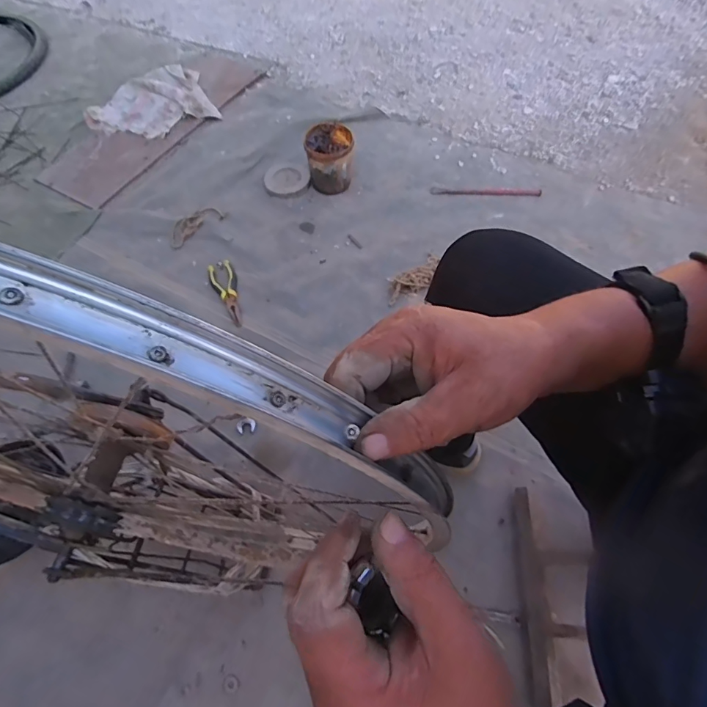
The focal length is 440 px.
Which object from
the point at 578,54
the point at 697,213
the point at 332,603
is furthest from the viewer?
the point at 578,54

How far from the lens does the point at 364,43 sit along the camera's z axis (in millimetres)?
1430

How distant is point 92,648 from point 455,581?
578 mm

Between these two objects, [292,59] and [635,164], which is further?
[292,59]

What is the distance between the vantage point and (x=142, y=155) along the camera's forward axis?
47.03 inches

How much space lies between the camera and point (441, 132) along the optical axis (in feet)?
4.152

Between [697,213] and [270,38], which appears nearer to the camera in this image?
[697,213]

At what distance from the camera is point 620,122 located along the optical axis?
1225 millimetres

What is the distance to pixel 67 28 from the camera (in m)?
1.545

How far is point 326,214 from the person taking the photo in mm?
1093

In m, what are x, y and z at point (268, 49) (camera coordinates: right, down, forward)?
(-0.286, -1.025, 1.480)

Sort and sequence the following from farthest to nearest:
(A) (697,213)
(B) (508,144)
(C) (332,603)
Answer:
(B) (508,144) → (A) (697,213) → (C) (332,603)

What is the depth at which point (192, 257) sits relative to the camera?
1.032 metres

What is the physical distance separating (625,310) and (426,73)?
1458mm

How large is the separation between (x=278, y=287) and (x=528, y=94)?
994 mm

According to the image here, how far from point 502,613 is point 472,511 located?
153 millimetres

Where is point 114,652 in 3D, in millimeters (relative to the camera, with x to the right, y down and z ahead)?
(-371, 463, 680)

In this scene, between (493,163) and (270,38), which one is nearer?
(493,163)

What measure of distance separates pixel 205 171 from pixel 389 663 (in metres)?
1.235

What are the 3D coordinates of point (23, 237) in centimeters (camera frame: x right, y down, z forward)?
(-79.7, -27.9, 105.9)

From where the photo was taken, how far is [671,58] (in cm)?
132.2

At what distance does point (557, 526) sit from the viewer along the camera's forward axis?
719 millimetres

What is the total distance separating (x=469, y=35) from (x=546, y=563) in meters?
1.620
